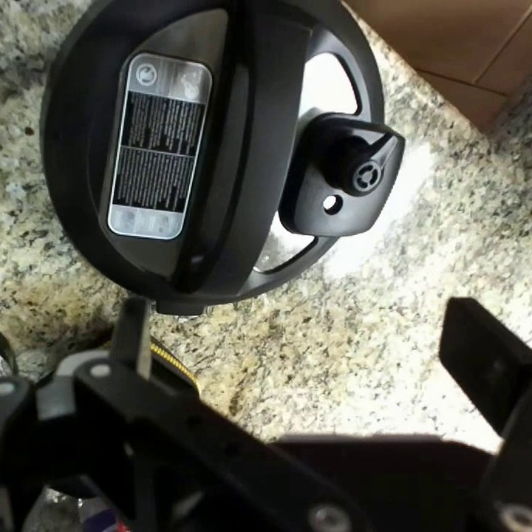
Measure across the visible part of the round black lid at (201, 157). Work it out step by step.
Actual size ≈ 21.0 cm
Opposite edges: (41, 157), (401, 157)
Size in the image = 401 - 41 = 360 px
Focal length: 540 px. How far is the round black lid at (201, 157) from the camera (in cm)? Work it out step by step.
Distance = focal length * actual size / size in the image = 540 * 21.0 / 360 = 31.5 cm
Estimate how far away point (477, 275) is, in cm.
49.6
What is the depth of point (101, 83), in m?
0.280
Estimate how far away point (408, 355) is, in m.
0.522
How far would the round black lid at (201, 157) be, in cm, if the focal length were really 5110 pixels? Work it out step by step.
Distance = focal length * actual size / size in the image = 5110 * 21.0 / 360 = 298.1 cm
